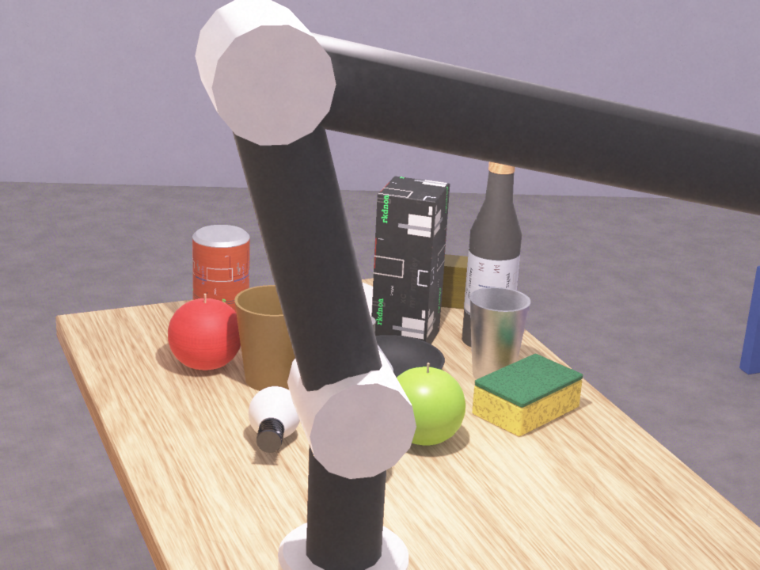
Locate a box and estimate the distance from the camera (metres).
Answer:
[409,257], 1.462 metres

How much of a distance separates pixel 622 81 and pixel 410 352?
2598 millimetres

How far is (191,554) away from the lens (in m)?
1.120

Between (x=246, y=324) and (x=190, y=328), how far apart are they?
7.2 centimetres

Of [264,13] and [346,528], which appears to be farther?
[346,528]

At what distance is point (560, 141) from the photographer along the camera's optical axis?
0.952 metres

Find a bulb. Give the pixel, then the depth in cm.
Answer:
(272, 417), 127.0 cm

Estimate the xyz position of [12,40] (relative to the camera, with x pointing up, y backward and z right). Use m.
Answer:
(0.704, -3.721, -1.060)

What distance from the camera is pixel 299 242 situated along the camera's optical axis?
0.924m

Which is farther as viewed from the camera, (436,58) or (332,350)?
(436,58)

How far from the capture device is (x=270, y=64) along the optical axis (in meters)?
0.852

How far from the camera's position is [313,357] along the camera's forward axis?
97.0cm

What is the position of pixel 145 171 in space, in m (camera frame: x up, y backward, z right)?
(0.343, -3.900, -0.709)

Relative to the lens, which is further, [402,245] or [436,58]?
[436,58]

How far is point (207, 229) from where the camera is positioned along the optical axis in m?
1.504

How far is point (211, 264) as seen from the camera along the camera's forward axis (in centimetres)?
147.6

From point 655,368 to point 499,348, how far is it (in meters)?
1.586

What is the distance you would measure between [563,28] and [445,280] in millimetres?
2360

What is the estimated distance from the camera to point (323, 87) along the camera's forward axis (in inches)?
34.15
